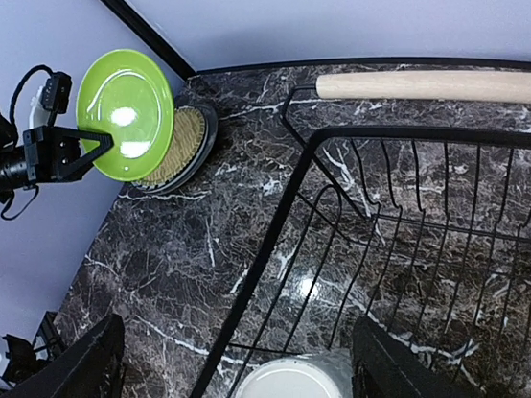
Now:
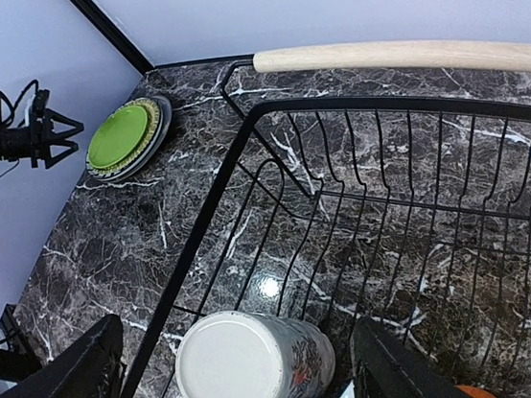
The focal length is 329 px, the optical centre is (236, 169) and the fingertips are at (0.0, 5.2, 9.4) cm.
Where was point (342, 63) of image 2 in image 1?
[415, 94]
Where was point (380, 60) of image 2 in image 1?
[456, 94]
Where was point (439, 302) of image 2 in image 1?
[492, 333]
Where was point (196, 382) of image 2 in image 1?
out of view
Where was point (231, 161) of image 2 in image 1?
[291, 191]
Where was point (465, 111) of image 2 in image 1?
out of view
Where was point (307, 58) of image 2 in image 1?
[376, 87]
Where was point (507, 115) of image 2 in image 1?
out of view
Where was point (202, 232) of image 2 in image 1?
[263, 263]
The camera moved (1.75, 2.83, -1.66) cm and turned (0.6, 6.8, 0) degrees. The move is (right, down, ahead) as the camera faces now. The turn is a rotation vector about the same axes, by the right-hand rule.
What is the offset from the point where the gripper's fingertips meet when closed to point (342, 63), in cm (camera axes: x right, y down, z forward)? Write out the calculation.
Match in image 1: (415, 94)
Lens distortion: large, but it has little effect on this depth
Without the rotation = (415, 94) rotated by (-0.6, -6.8, 0) degrees = (367, 102)
Parallax in y = 102 − 63 = 39 px
Pixels from centre = 102 − 169 = -67 px
Depth = (focal length × move down − pixels from centre × move ahead) / parallax = (329 × 2.83 − (-67) × (-1.66)) / 39 = (931.07 − 111.22) / 39 = 819.85 / 39 = 21.0 cm
Right of the camera ≈ 7.3 cm
Down from the camera ≈ -7.3 cm
From the fingertips = (right, down, depth) − fingertips = (7.3, -7.3, 21.0) − (0.0, 5.2, 9.4) = (7.3, -12.5, 11.6) cm
If I closed now, would that point be between the fingertips? no
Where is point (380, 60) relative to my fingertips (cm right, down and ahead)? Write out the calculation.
Match in image 1: (456, 94)
Lens distortion: large, but it has little effect on this depth
Without the rotation = (456, 94) rotated by (-0.6, -6.8, 0) degrees = (403, 103)
Parallax in y = 103 − 60 = 43 px
Pixels from centre = 103 − 169 = -66 px
Depth = (focal length × move down − pixels from centre × move ahead) / parallax = (329 × 2.83 − (-66) × (-1.66)) / 43 = (931.07 − 109.56) / 43 = 821.51 / 43 = 19.1 cm
Right of the camera ≈ 9.3 cm
Down from the camera ≈ -7.0 cm
From the fingertips = (right, down, depth) − fingertips = (9.3, -7.0, 19.1) − (0.0, 5.2, 9.4) = (9.3, -12.2, 9.7) cm
If I closed now, would that point be between the fingertips? no
